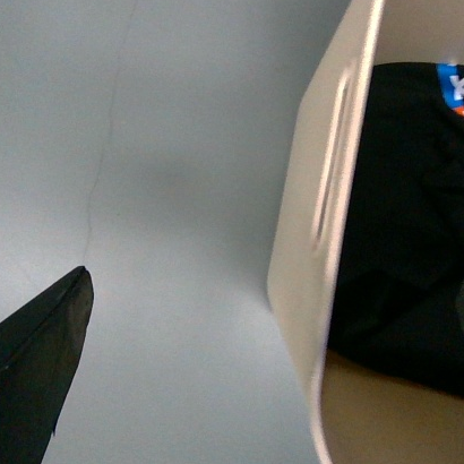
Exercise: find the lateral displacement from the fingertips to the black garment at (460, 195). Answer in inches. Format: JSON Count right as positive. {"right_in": 6.4}
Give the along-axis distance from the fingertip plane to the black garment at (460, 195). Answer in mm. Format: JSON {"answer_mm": 214}
